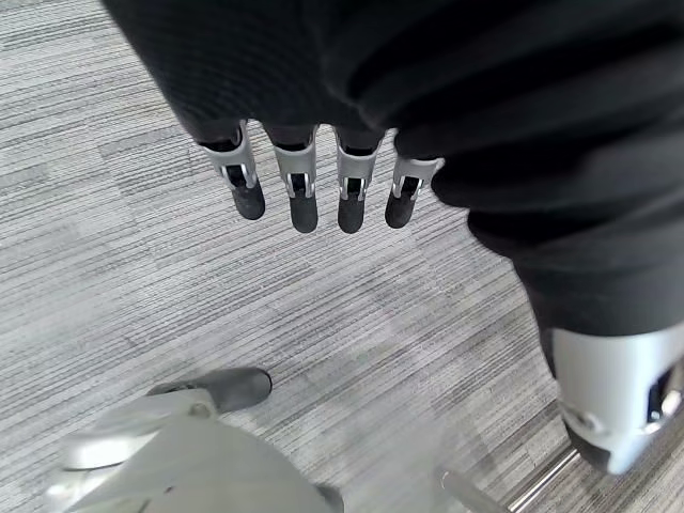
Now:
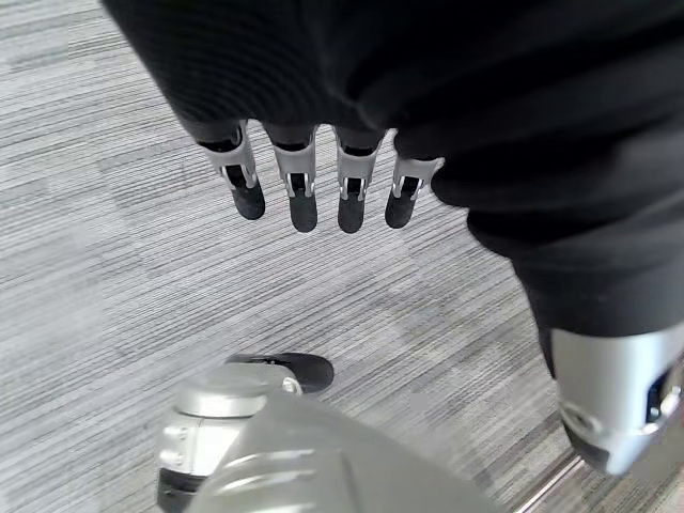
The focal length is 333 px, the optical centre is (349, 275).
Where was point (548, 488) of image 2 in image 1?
[552, 474]
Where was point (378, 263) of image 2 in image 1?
[387, 253]
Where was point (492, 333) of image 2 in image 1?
[496, 324]
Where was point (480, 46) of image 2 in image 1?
on the gripper
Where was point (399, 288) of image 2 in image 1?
[407, 279]
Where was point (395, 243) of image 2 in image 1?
[403, 234]
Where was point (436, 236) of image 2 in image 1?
[443, 227]
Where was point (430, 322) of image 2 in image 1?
[436, 312]
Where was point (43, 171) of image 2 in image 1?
[42, 156]
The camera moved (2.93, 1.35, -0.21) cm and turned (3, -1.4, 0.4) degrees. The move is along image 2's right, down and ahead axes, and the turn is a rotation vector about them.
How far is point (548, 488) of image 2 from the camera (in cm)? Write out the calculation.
Match in image 1: (552, 474)
Lens distortion: small
Corrected for the turn = (552, 474) rotated by (-3, 1.4, -0.4) degrees = (572, 500)
Parallax in x = 572 − 548 = 24 px
Pixels from centre = 572 − 349 = 223 px
Depth = (focal length × move right − pixels from centre × move ahead) / parallax = (333 × 2.93 − 223 × (-0.21)) / 24 = (975.69 − (-46.83)) / 24 = 1022.52 / 24 = 42.6 cm
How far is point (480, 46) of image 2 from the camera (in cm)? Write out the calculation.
Match in image 1: it moves with the camera, so can't triangulate
Estimated depth ≈ 4.7 cm
